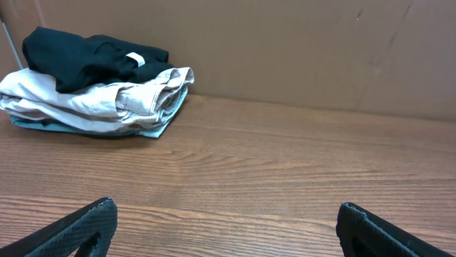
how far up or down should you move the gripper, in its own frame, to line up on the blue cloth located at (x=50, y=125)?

In the tool frame, the vertical correction needed to align with the blue cloth located at (x=50, y=125) is 93 millimeters down.

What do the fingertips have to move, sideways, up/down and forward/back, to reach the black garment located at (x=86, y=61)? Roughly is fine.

212 millimeters to the left, 12 millimeters up and 280 millimeters forward to reach the black garment located at (x=86, y=61).

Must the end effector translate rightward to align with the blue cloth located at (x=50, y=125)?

nope

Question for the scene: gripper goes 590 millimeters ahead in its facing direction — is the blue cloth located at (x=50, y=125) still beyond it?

nope

